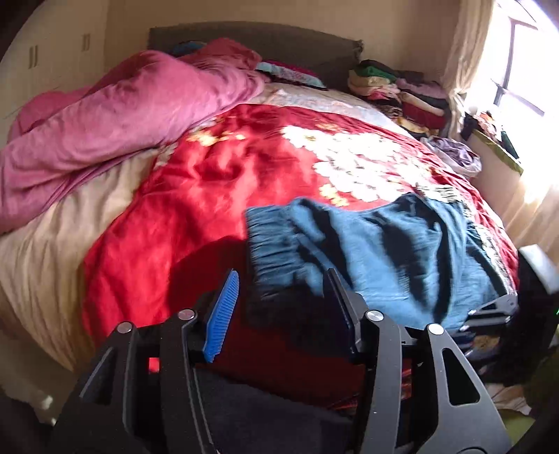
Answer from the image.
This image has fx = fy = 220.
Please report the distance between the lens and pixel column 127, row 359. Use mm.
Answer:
46 mm.
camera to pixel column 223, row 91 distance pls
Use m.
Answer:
0.537 m.
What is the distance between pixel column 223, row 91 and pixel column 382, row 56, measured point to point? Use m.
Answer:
2.119 m.
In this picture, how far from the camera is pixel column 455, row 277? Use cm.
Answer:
21.0 cm.
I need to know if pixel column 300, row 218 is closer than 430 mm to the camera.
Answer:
Yes.
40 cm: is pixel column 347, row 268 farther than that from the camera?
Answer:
No.
